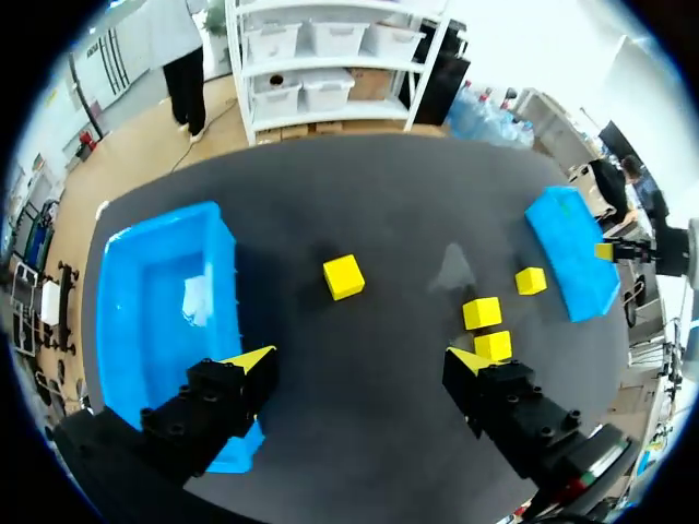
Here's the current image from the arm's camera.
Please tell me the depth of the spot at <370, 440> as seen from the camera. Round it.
Roughly 18 cm from the viewpoint.

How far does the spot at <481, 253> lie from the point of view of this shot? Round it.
I'd say 28 cm.

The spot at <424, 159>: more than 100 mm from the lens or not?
Yes

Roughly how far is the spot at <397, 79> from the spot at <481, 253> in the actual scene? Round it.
Around 171 cm.

